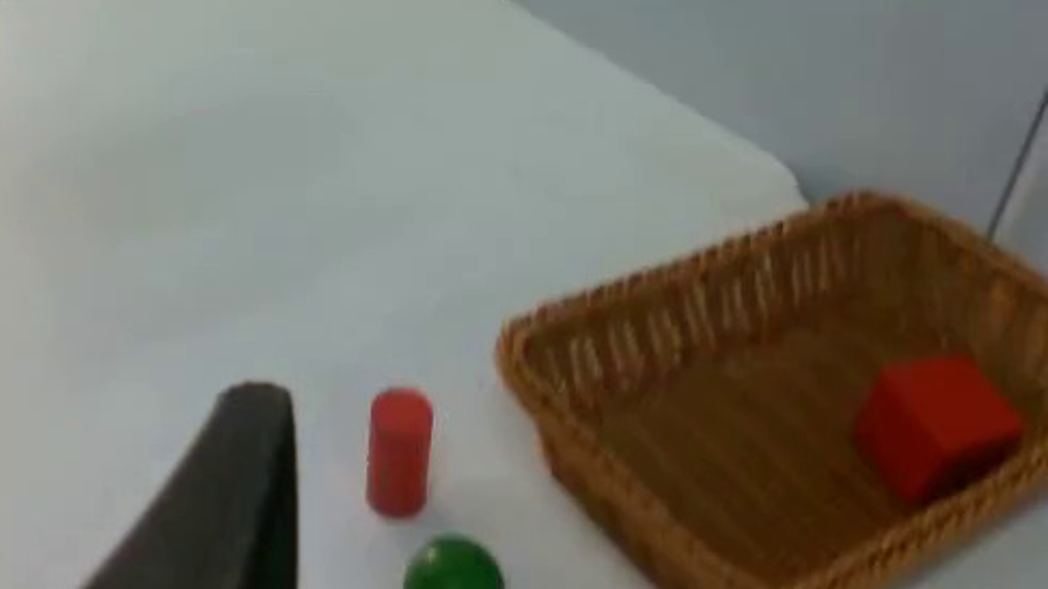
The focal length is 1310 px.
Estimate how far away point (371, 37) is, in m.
0.990
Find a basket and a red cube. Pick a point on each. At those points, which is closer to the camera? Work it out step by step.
Basket: pixel (691, 389), depth: about 69.5 cm
Red cube: pixel (934, 426), depth: about 61.3 cm
Depths: 61.3 < 69.5
Answer: red cube
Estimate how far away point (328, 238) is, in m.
0.793
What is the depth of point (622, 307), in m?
0.679
